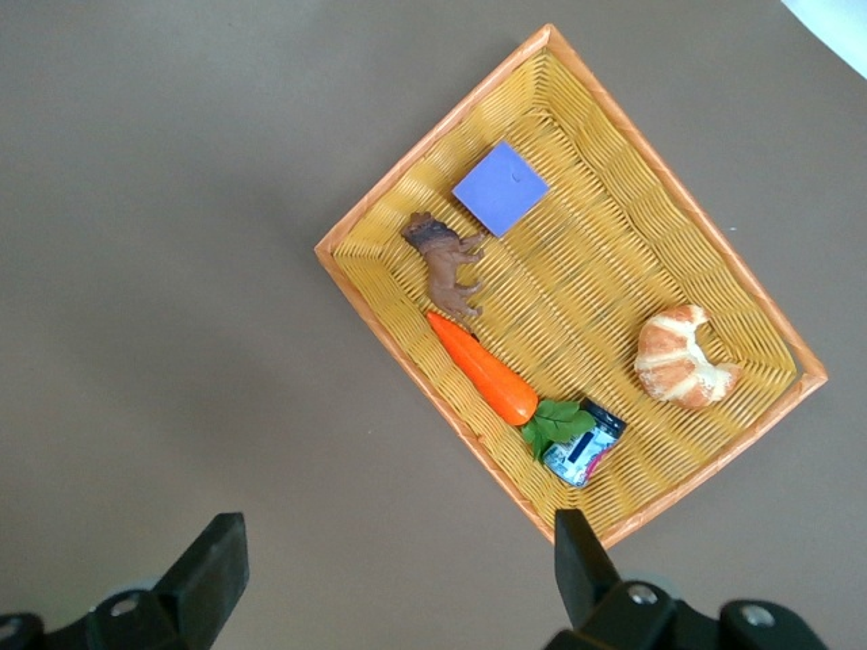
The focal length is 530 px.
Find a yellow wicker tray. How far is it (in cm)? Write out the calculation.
Position in the image: (618, 247)
Endpoints: (427, 134), (706, 479)
Apparent span = √((706 - 427)² + (479 - 134)²) = 444 px
True span ≈ 39.2 cm
Depth = focal length · true span / apparent span = 530 · 39.2 / 444 = 46.8 cm
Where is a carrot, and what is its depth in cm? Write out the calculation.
Position in the image: (510, 396)
Endpoints: (427, 313), (531, 417)
Apparent span = √((531 - 427)² + (417 - 313)²) = 147 px
True span ≈ 14.3 cm
Depth = focal length · true span / apparent span = 530 · 14.3 / 147 = 51.6 cm
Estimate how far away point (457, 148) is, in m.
0.48
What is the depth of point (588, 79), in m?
0.43
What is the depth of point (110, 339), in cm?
56.9
